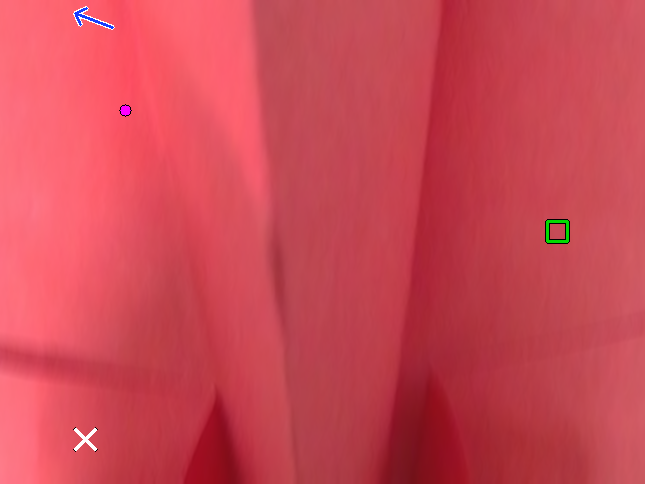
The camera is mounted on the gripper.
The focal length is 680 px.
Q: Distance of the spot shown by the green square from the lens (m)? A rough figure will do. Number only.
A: 0.09
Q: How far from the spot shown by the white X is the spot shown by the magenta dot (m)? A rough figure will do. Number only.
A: 0.04
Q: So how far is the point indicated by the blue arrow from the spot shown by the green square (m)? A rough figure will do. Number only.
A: 0.07
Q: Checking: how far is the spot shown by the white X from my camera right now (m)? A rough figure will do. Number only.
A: 0.09
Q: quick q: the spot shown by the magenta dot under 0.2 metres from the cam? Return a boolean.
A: true
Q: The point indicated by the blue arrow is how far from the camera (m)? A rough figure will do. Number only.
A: 0.08
